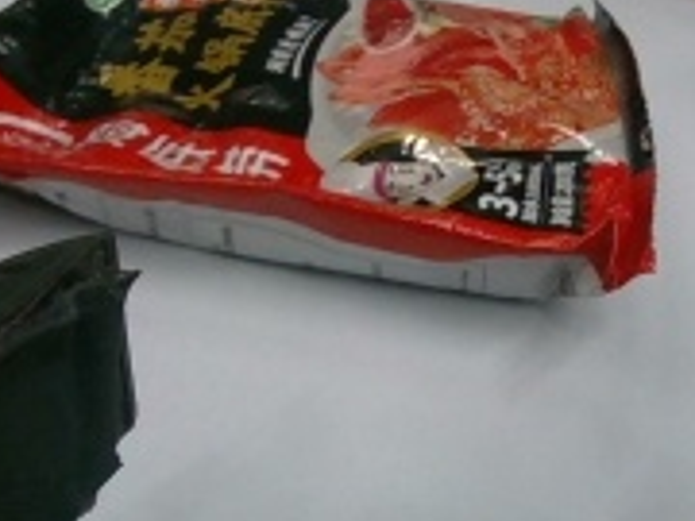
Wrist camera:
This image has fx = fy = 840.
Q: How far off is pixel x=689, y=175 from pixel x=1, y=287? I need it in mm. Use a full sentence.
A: From pixel x=1, y=287 to pixel x=689, y=175 it is 243 mm.
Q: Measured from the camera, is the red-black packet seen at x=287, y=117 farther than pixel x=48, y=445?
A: yes
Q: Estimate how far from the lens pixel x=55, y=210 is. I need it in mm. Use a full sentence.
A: The camera sees pixel x=55, y=210 at a depth of 244 mm.
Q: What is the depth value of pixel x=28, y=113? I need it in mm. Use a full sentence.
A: The z-distance from the camera to pixel x=28, y=113 is 253 mm.
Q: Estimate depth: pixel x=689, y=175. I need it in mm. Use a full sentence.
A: The picture puts pixel x=689, y=175 at a depth of 270 mm.
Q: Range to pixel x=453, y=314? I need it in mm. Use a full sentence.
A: From the lens, pixel x=453, y=314 is about 218 mm away.
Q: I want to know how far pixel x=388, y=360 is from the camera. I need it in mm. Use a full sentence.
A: The camera is separated from pixel x=388, y=360 by 205 mm.
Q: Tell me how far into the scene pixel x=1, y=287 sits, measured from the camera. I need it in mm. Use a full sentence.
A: Pixel x=1, y=287 has a depth from the camera of 78 mm.
